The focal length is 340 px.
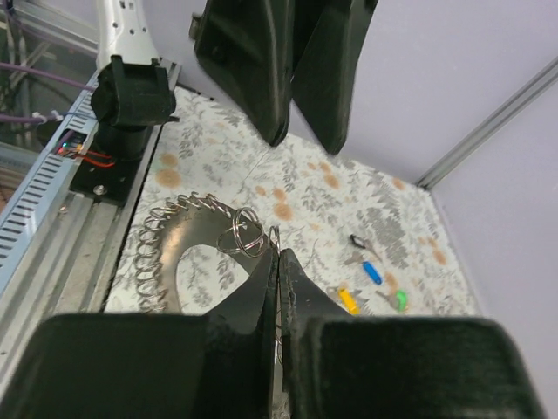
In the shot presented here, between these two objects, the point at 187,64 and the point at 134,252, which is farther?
the point at 187,64

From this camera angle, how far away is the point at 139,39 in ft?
1.34

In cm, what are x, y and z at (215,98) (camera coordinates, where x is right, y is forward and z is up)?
(-14.9, 76.5, 25.9)

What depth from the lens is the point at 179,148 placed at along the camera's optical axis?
57.7 cm

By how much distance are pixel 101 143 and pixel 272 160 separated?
31.7 cm

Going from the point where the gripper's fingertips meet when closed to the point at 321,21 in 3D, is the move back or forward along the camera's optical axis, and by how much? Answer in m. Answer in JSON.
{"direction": "forward", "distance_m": 0.029}

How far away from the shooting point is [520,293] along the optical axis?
68.3 centimetres

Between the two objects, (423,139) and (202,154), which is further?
(423,139)

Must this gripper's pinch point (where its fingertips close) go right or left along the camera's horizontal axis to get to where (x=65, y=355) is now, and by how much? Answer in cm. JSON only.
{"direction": "left", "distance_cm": 2.0}

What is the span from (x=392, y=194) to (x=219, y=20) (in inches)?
28.78

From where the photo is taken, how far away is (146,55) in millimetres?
414

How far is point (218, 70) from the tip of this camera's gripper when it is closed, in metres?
0.10

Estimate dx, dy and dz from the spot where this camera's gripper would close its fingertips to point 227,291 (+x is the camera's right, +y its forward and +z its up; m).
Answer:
(-0.073, 0.310, -0.087)

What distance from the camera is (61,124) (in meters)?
0.49

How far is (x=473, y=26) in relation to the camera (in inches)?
26.60

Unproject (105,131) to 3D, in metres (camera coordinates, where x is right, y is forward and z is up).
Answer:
(-0.238, 0.456, 0.110)

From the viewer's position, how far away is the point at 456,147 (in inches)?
35.62

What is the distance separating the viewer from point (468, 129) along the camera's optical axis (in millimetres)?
868

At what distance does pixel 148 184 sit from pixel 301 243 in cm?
26.1

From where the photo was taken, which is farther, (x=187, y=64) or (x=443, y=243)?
(x=443, y=243)

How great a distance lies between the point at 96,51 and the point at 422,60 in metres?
0.66

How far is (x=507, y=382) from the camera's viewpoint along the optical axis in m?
0.03

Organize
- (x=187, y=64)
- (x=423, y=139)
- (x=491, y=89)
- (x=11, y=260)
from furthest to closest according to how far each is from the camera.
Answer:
(x=423, y=139) → (x=491, y=89) → (x=187, y=64) → (x=11, y=260)

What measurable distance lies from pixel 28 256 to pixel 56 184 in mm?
106

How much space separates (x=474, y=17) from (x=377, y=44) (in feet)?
0.62

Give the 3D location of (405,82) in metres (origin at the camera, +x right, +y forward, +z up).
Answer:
(0.279, 0.764, 0.295)

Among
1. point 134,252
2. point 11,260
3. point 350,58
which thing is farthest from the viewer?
point 134,252
